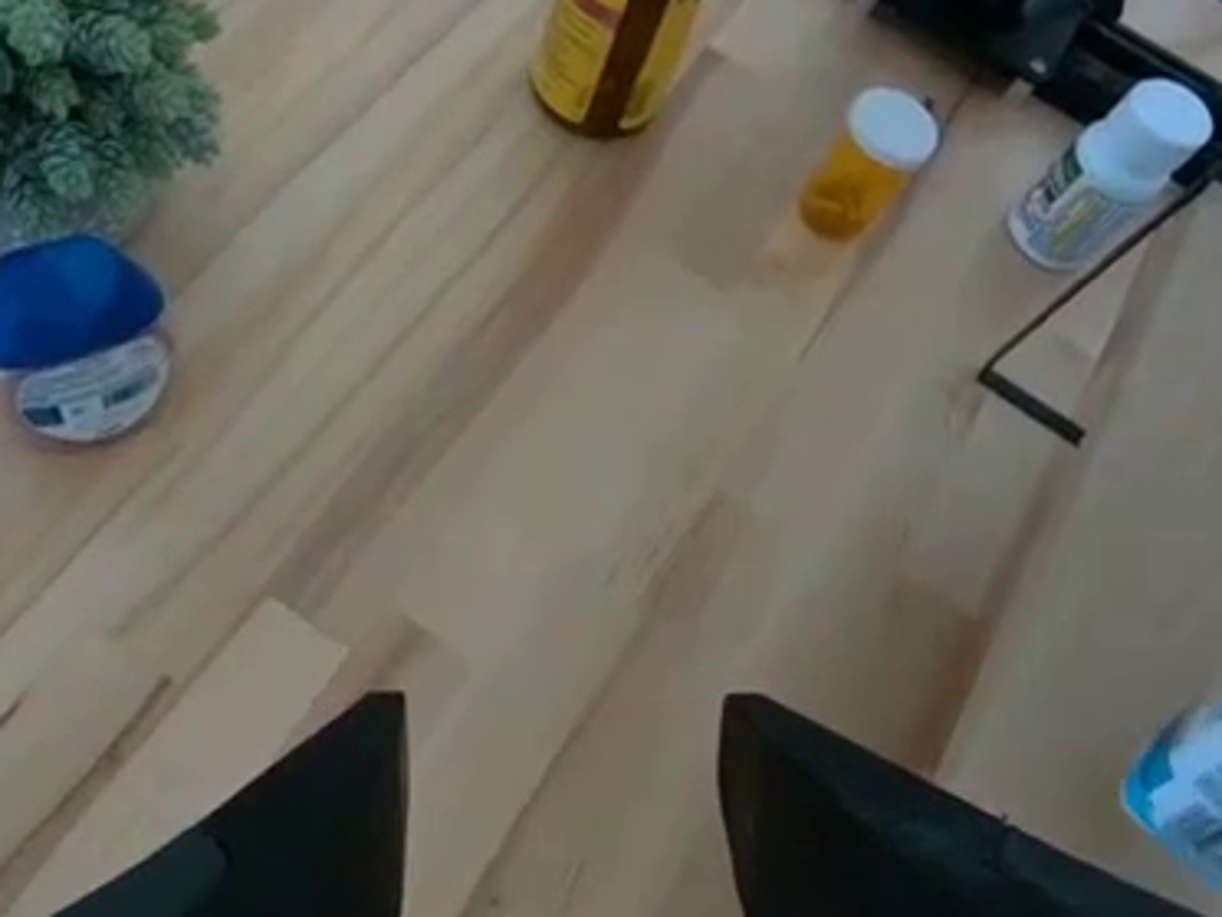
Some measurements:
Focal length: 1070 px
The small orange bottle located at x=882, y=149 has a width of 0.04 meters.
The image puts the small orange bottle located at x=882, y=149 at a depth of 0.52 meters.
